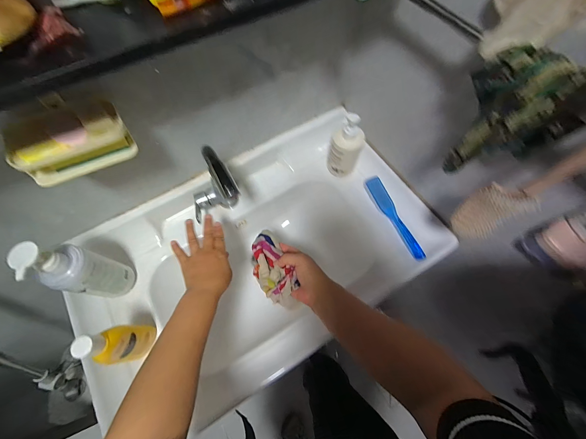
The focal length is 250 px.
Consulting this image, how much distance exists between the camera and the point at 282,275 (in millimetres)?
452

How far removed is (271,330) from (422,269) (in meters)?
0.378

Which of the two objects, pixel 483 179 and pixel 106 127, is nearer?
pixel 106 127

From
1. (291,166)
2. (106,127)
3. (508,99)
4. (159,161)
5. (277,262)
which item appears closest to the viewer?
(508,99)

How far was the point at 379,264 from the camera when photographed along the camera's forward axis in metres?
0.657

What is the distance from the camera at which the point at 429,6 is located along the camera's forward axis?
0.367 metres

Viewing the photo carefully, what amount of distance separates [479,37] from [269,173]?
50.5 centimetres

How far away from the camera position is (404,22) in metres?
0.472

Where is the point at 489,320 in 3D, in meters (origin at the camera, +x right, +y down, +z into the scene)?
(0.552, 0.285, 0.717)

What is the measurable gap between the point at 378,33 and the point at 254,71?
0.271 meters

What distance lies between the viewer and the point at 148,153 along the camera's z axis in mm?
523

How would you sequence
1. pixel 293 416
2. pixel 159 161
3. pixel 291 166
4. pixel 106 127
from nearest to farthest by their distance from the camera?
1. pixel 106 127
2. pixel 159 161
3. pixel 291 166
4. pixel 293 416

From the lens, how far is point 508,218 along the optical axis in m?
0.412

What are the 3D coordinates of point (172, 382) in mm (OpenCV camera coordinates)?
(-148, 199, 312)

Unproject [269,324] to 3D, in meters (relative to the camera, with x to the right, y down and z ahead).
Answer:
(-0.055, 0.242, 0.590)

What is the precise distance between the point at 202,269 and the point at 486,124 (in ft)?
1.523

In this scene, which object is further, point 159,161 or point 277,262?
point 159,161

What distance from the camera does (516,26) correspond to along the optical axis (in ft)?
0.959

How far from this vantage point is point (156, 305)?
0.590 metres

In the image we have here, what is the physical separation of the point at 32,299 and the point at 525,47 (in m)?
1.113

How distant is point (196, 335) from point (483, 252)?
59.7 centimetres

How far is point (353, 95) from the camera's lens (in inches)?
25.34

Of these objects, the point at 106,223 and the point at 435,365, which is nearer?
the point at 435,365
